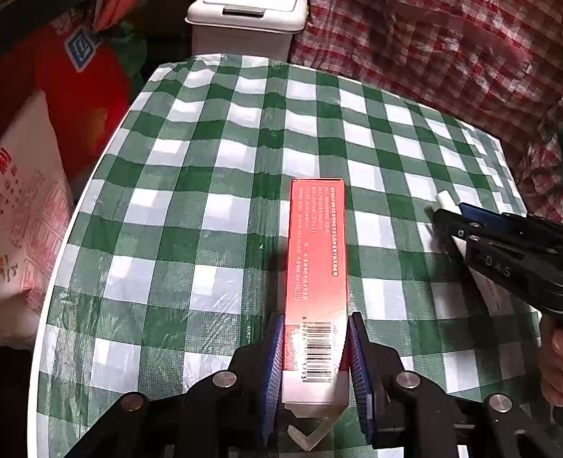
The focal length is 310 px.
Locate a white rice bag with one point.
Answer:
(12, 238)

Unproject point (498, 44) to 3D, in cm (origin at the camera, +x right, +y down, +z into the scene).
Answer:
(39.4, -36.0, 39.8)

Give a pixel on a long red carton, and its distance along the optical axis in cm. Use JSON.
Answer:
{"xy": [318, 257], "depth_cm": 12.9}

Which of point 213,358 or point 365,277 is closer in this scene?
point 213,358

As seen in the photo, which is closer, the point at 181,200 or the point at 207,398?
the point at 207,398

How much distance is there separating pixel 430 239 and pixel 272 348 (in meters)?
0.20

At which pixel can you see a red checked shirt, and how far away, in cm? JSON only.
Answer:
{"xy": [493, 27], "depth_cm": 38.9}

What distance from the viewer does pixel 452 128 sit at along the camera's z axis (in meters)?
0.35

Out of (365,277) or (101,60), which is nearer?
(365,277)

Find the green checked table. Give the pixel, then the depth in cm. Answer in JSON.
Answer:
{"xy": [197, 198], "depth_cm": 22.4}

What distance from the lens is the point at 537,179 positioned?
1.516 feet

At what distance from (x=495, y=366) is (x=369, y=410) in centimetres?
20.0

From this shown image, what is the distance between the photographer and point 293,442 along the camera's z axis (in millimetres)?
145

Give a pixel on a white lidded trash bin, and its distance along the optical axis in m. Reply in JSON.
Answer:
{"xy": [250, 20], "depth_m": 0.394}

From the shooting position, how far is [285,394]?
0.342ft

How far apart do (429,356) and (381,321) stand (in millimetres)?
46

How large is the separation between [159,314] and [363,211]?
0.560ft

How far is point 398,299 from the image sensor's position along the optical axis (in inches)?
8.11

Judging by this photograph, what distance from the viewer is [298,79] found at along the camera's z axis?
0.33 m

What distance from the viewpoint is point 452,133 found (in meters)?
0.35

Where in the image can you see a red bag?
(66,82)

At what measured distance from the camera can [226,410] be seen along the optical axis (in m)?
0.07

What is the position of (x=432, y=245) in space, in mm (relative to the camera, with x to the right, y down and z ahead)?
(127, 13, 238)
